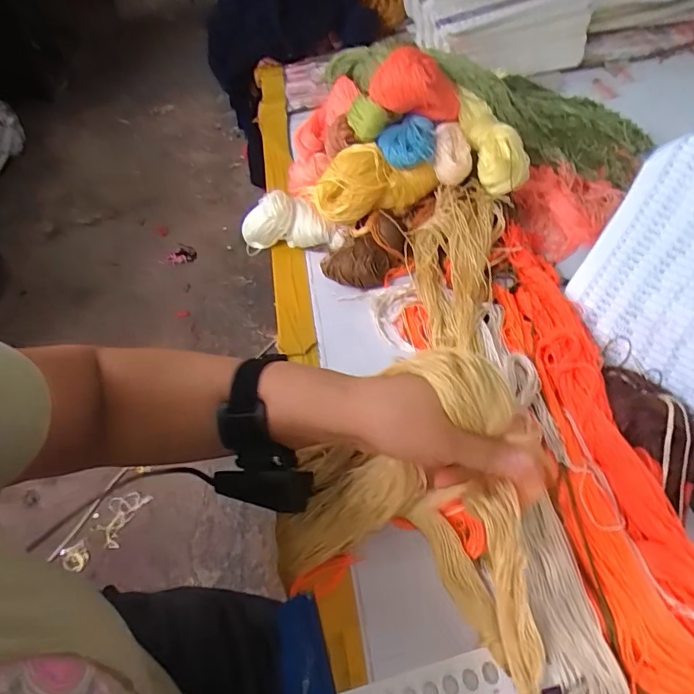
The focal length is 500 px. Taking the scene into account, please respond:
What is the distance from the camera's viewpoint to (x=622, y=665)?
11.78 inches

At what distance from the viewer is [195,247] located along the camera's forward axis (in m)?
1.640

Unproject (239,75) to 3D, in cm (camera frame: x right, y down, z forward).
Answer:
(-21.2, -53.5, 97.8)

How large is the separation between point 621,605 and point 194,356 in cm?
33.3

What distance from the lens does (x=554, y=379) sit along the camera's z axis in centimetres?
43.6

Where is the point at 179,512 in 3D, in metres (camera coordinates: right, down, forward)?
(-0.355, 0.350, 1.051)

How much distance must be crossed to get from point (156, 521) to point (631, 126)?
1107mm

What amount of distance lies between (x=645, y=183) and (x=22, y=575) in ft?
1.802

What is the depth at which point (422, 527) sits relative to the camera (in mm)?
366

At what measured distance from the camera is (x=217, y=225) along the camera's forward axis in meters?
1.608

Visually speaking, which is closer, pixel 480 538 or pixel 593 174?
pixel 480 538

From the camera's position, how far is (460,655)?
32.3 cm

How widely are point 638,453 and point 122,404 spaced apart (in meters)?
0.385

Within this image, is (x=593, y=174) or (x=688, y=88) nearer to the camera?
(x=593, y=174)

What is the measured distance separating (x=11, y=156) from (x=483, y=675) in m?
2.691

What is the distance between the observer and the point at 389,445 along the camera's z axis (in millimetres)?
320

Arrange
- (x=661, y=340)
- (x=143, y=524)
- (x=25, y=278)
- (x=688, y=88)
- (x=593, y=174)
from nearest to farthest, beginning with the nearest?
(x=661, y=340)
(x=593, y=174)
(x=688, y=88)
(x=143, y=524)
(x=25, y=278)

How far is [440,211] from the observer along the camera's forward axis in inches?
20.82

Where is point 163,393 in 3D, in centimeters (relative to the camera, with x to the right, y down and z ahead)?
(-13.0, 3.3, 35.2)

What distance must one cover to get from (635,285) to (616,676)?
1.026 ft

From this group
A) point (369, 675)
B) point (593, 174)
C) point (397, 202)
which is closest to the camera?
point (369, 675)

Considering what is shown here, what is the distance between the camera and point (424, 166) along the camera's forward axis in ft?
1.692
